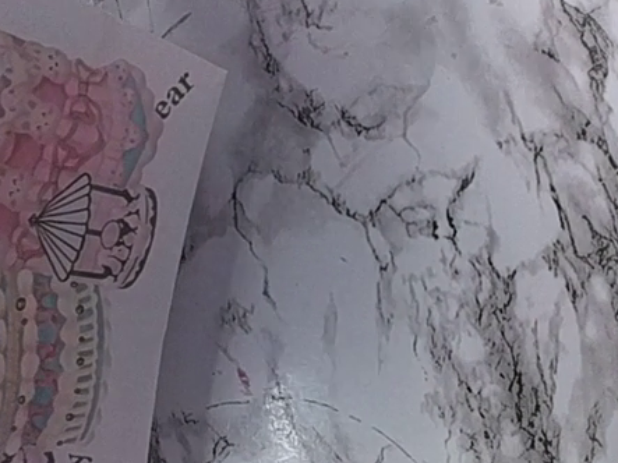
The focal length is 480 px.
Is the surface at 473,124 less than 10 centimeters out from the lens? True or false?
False
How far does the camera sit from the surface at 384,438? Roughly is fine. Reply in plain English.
The camera sees the surface at 384,438 at a depth of 17 centimeters.
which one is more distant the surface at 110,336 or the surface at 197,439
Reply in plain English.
Ranking the surface at 110,336 and the surface at 197,439 by depth, the farther comes out as the surface at 197,439.
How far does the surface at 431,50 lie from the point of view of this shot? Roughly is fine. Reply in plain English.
The surface at 431,50 appears at a camera distance of 18 centimeters.
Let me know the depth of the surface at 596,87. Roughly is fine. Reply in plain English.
The photo places the surface at 596,87 at a depth of 16 centimeters.
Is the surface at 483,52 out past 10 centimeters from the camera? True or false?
True
